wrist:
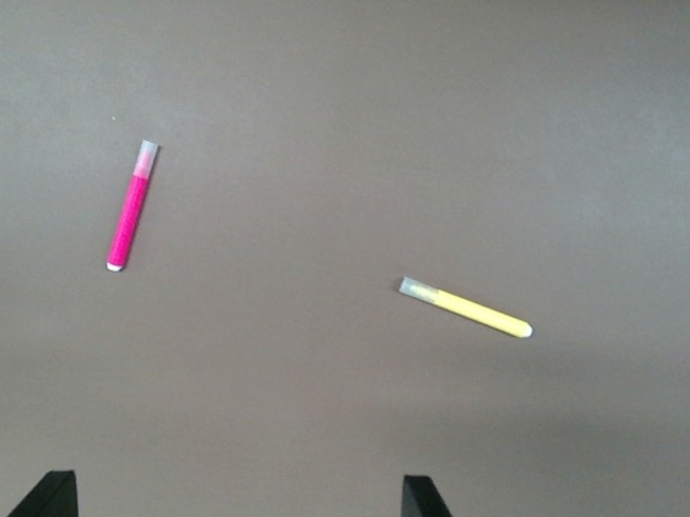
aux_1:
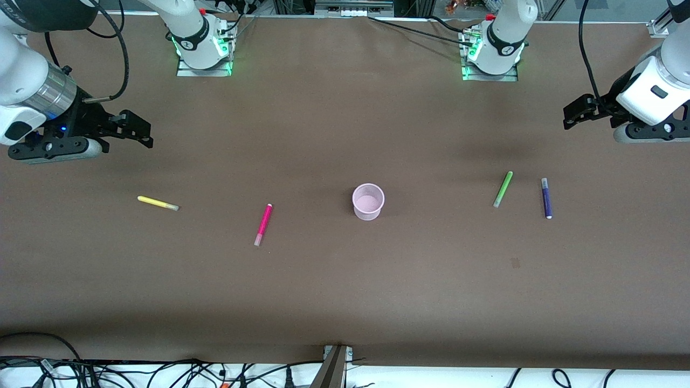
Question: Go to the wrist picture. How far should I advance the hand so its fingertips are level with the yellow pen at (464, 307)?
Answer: About 37.4 cm along the axis.

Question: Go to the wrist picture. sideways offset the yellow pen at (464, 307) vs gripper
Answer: Maybe 19.2 cm to the right.

